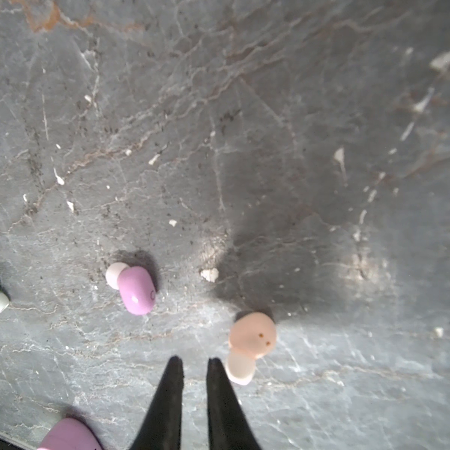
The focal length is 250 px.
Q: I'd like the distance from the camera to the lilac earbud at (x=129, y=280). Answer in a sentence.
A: The range from the camera to the lilac earbud at (x=129, y=280) is 11.3 cm.
